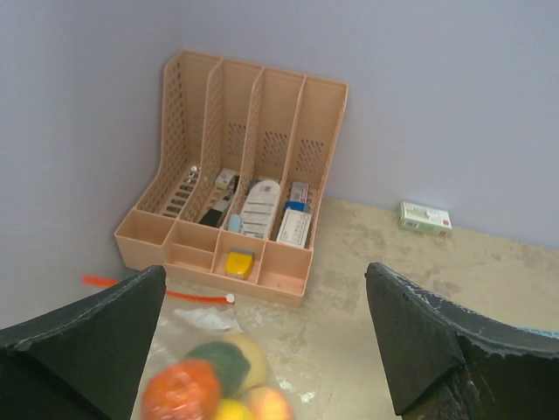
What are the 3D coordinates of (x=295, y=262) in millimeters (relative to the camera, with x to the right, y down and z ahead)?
(21, 89, 608)

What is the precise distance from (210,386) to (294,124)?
1.458 feet

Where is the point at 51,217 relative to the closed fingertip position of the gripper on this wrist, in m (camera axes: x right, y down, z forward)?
(-0.280, -0.019, 0.269)

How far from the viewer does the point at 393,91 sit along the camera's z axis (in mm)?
634

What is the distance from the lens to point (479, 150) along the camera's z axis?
2.220 feet

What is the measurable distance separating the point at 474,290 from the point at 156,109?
0.71 metres

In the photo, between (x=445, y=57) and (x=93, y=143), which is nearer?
(x=93, y=143)

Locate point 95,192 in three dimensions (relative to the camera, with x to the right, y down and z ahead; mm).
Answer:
(-276, -31, 494)

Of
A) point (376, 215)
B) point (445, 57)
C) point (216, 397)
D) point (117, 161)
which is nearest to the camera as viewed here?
point (216, 397)

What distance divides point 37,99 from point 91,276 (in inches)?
11.08

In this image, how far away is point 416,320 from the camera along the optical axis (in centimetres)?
9.5

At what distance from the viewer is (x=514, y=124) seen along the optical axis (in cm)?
63.1

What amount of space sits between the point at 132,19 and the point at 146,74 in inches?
3.49

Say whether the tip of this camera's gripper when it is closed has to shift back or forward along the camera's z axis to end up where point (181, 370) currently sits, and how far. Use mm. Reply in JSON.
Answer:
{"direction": "forward", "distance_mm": 286}

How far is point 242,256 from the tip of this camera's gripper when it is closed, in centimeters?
45.8

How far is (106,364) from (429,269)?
27.80 inches

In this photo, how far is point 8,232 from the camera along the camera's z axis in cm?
35.7

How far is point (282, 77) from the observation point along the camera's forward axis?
64.1 cm

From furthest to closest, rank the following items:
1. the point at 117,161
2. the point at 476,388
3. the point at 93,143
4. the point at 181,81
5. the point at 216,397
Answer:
the point at 181,81, the point at 117,161, the point at 93,143, the point at 216,397, the point at 476,388

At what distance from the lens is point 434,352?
0.276 feet

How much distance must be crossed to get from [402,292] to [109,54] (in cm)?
50.6

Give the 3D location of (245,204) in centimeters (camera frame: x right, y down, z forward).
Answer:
(-8.0, -1.8, 71.2)

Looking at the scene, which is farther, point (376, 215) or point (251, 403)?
point (376, 215)

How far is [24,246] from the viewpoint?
1.257 feet

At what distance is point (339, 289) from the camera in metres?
0.64

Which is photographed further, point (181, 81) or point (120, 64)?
point (181, 81)

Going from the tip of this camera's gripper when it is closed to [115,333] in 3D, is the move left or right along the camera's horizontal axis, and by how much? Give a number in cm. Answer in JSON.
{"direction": "left", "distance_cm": 4.2}
